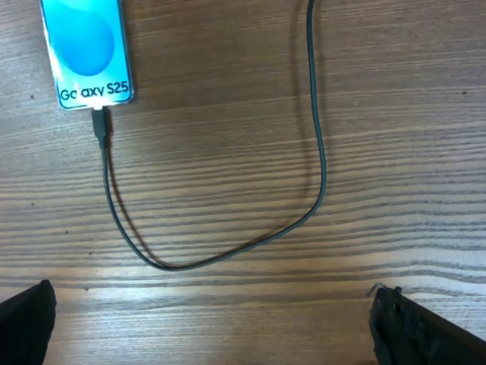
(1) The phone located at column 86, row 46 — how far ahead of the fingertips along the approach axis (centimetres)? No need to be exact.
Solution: About 22 centimetres.
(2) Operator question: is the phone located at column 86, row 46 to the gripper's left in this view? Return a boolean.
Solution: True
